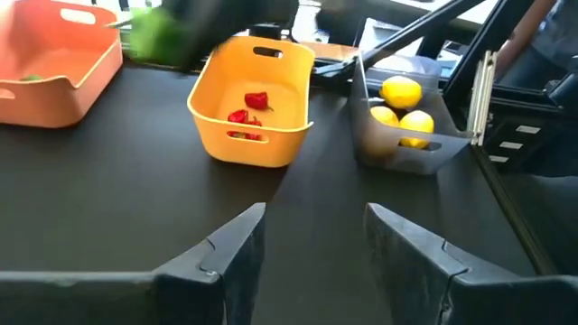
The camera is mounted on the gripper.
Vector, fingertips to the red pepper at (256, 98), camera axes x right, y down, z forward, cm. -6.3, -11.8, 32.4
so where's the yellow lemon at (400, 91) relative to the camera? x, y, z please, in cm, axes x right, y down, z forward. 17.2, -11.7, 46.2
